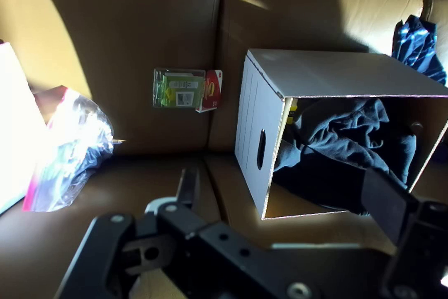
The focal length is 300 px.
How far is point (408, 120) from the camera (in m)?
0.739
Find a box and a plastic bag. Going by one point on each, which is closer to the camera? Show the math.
Box: pixel (288, 75), depth ≈ 62.4 cm
Plastic bag: pixel (79, 145), depth ≈ 69.1 cm
Compare the depths: 62.4 < 69.1
Closer: box
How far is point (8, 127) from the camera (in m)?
0.609
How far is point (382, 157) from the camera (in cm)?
71.0
